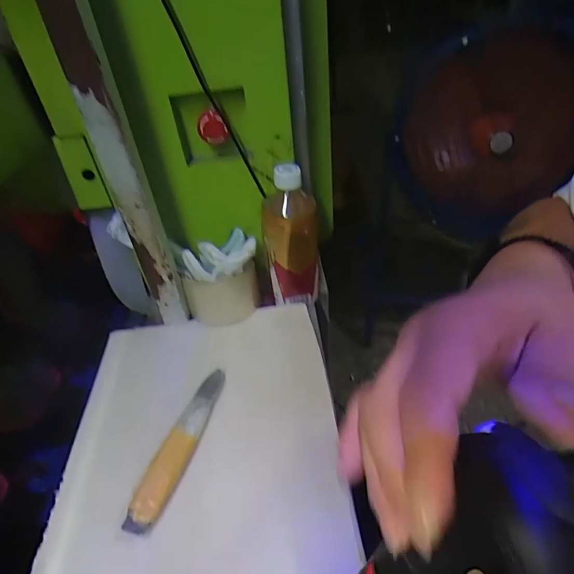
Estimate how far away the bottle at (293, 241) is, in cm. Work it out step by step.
Edge pixels: (287, 162), (292, 301)
Actual span ~ 17.1 cm
Span in pixels = sqrt((292 - 287)**2 + (301 - 162)**2) = 139 px
Focal length ~ 410 px
Depth = focal length * actual span / span in pixels = 410 * 17.1 / 139 = 50.4 cm
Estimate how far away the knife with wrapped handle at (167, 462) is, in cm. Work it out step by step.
Edge pixels: (221, 369), (131, 532)
Actual span ~ 17.5 cm
Span in pixels = sqrt((221 - 131)**2 + (532 - 369)**2) = 186 px
Depth = focal length * actual span / span in pixels = 410 * 17.5 / 186 = 38.6 cm
